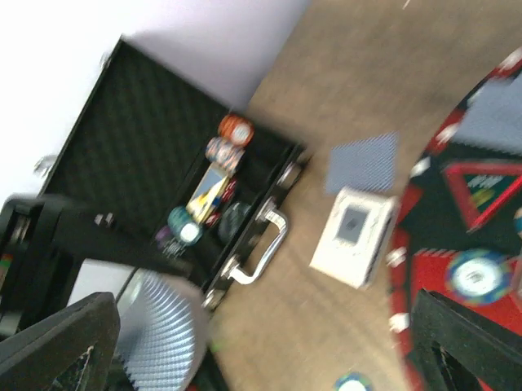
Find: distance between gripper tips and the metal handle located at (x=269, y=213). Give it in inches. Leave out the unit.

13.1

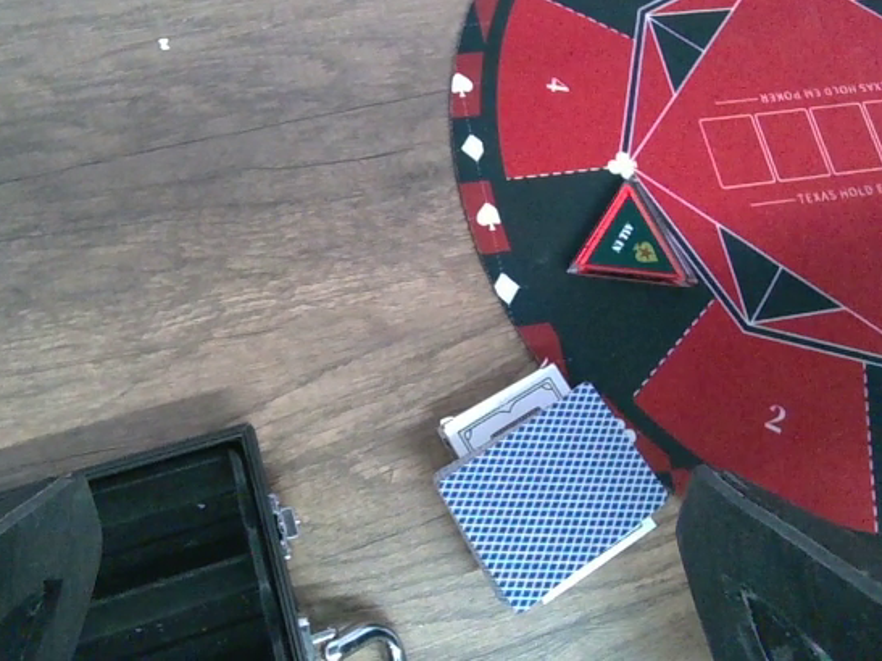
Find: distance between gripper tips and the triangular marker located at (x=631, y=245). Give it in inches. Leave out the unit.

11.4

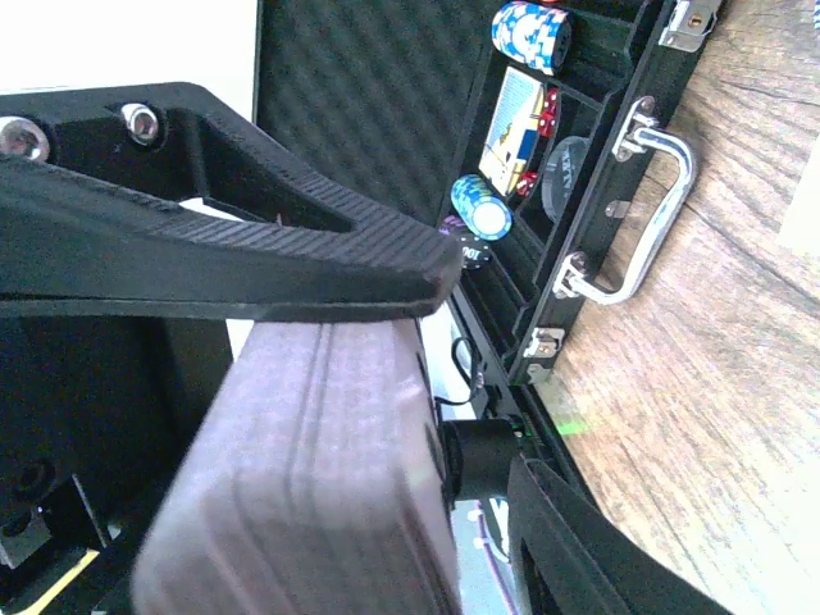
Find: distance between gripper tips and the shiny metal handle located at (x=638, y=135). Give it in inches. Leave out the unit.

9.7

